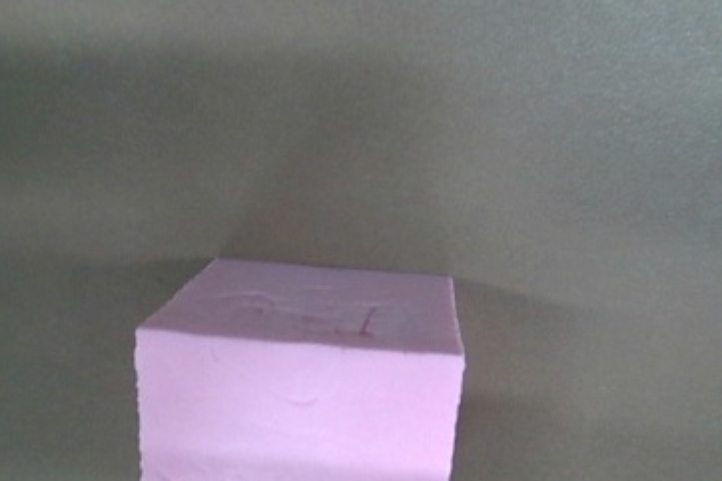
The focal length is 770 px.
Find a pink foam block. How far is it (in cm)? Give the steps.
Location: (300, 388)
Endpoints: (140, 421), (451, 453)
Size in pixels = √((451 − 140)² + (453 − 421)²) = 313 px
True size ≈ 6.2 cm
Depth = focal length × true size / size in pixels = 770 × 6.2 / 313 = 15.3 cm
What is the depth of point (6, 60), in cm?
19.1
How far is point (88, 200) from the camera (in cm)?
19.8
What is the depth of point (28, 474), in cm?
22.0
